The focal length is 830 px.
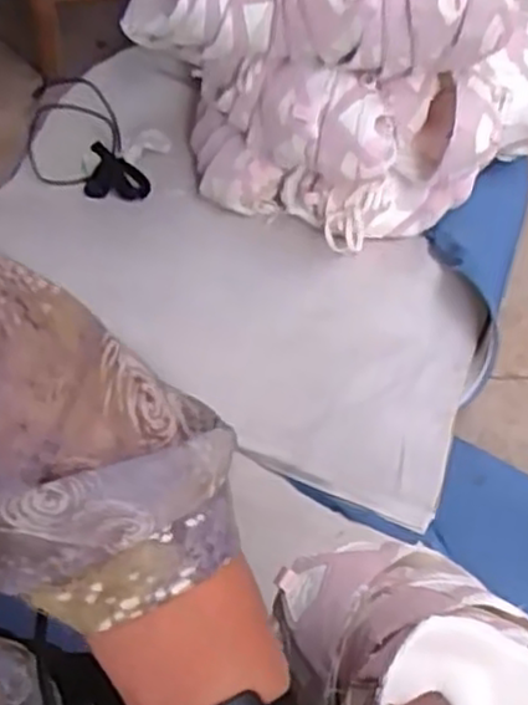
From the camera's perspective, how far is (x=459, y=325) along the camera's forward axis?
3.449 ft

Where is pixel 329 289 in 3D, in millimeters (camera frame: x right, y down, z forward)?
(86, -76, 1120)

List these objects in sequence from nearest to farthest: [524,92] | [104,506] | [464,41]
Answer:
[104,506] → [464,41] → [524,92]

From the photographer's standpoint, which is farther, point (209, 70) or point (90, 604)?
point (209, 70)

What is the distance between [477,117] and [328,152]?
184 millimetres

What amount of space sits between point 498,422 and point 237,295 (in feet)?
1.240

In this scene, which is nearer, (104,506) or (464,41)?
(104,506)

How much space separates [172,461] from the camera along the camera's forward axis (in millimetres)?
287

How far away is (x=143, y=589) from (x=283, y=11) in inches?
35.09

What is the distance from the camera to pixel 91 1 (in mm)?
1526

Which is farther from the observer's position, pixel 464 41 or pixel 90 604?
pixel 464 41

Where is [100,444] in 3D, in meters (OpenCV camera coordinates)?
(-0.058, 0.033, 0.292)

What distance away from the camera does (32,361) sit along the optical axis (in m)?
0.275

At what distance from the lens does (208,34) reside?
1.057 metres

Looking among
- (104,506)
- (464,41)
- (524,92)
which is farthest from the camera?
(524,92)

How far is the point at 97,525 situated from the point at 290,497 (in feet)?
2.233

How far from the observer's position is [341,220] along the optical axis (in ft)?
3.939

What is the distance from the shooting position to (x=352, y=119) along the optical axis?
1.066 metres

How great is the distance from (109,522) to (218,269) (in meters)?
0.928

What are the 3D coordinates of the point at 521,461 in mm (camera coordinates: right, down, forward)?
(305, 132, 973)

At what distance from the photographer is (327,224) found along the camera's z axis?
1.204m

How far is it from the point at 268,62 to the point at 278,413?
1.403ft

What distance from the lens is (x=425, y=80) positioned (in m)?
1.100
